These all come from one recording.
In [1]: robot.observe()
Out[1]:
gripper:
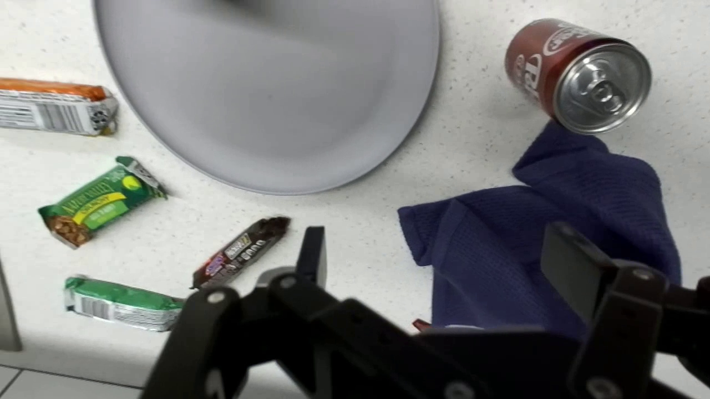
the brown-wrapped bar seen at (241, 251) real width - 3.2 cm
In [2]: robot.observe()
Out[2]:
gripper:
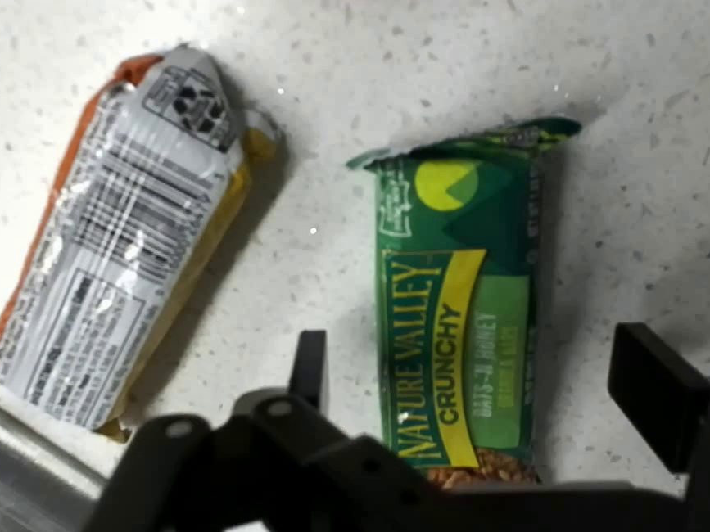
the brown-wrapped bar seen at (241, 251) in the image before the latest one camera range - 40.7 cm
